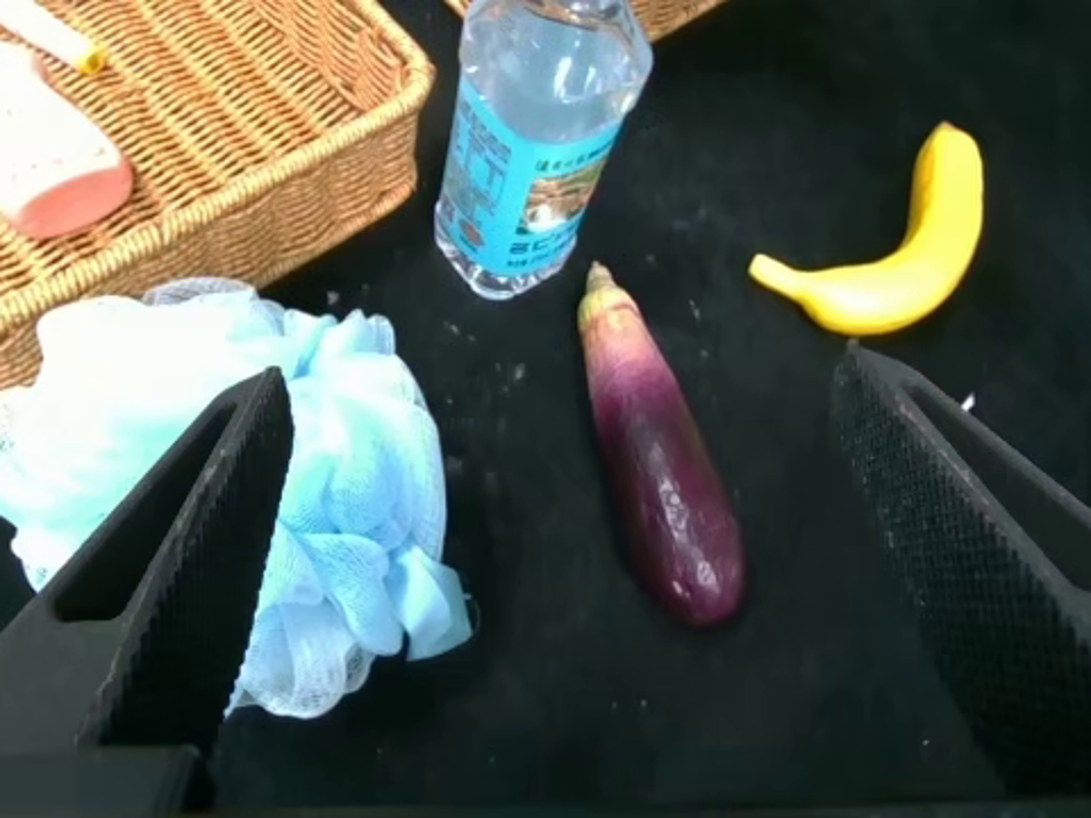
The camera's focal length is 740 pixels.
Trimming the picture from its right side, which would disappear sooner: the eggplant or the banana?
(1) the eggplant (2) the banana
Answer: 2
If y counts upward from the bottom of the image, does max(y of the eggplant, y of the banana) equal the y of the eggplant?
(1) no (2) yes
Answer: 1
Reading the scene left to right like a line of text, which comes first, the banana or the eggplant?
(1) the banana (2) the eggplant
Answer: 2
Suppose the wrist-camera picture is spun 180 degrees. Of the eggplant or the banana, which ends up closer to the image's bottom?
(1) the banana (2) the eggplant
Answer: 1
